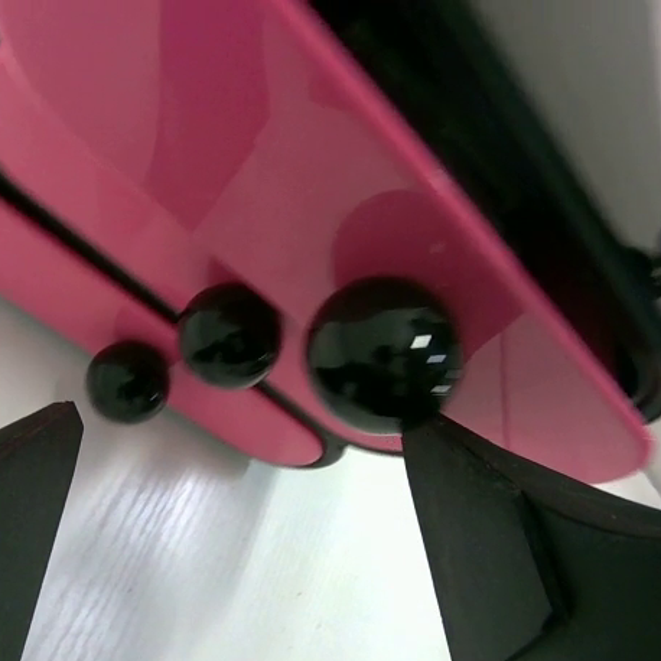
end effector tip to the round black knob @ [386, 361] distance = 0.058 m
